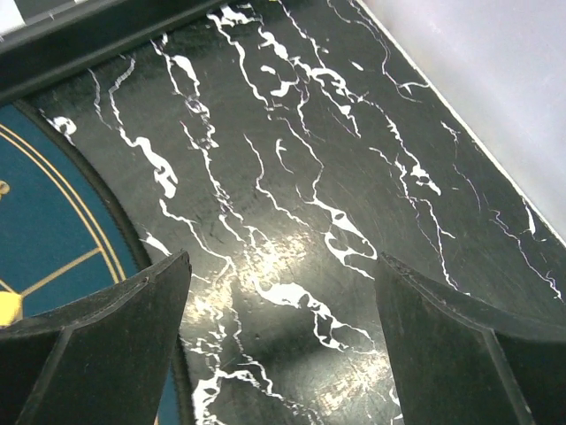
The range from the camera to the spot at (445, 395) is 8.3 centimeters.
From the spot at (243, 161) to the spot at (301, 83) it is 7.7 centimeters.
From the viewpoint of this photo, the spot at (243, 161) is 25.0 centimeters away.
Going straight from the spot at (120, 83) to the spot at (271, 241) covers 17.0 centimeters.
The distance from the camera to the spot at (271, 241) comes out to 23.6 centimeters.
